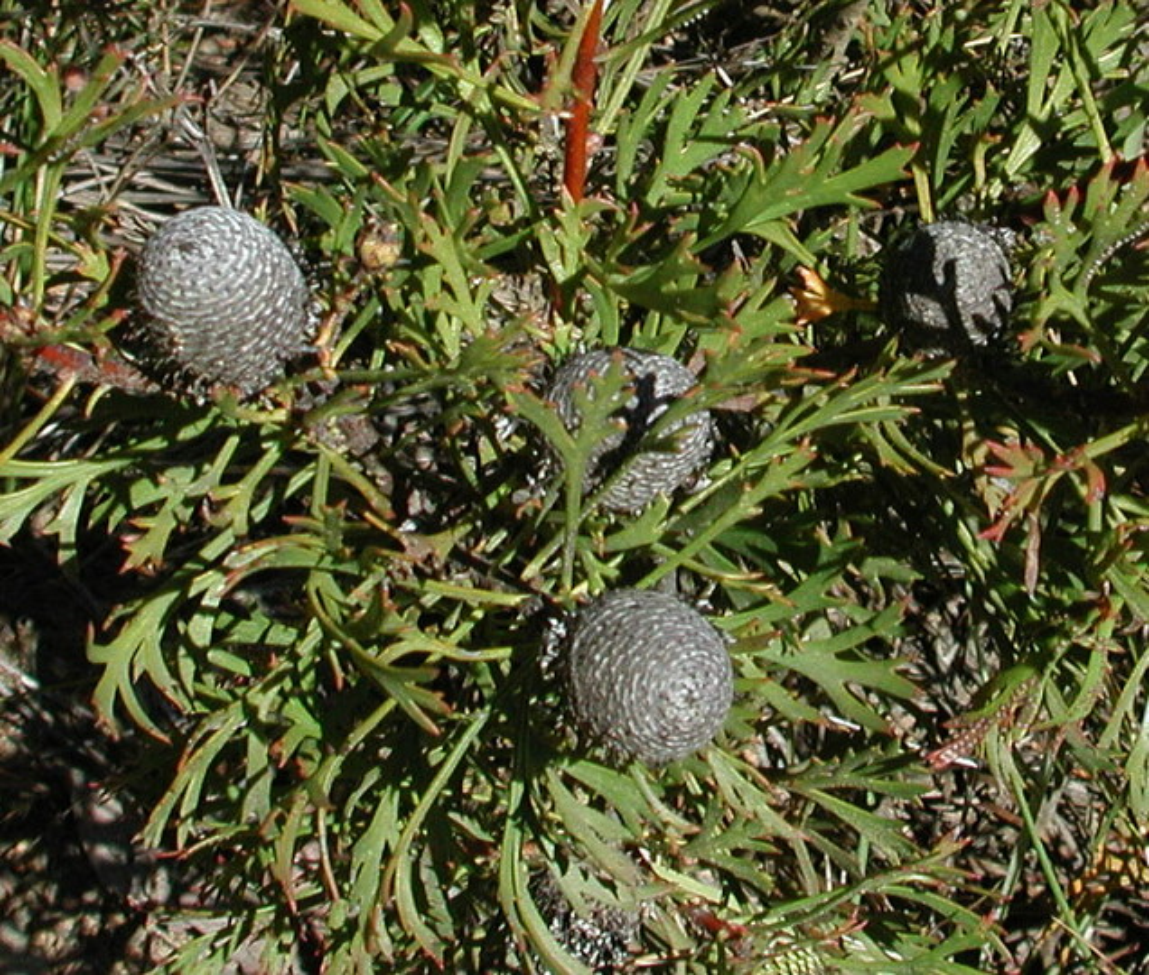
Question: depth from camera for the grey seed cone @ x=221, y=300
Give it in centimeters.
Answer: Somewhere near 24.2 centimeters.

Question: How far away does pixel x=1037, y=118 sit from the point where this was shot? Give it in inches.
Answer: 11.7 inches or so.

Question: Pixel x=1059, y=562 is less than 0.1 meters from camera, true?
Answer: no

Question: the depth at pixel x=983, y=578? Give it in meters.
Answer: I'd estimate 0.302 meters.

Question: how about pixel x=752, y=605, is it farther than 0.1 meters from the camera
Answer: yes

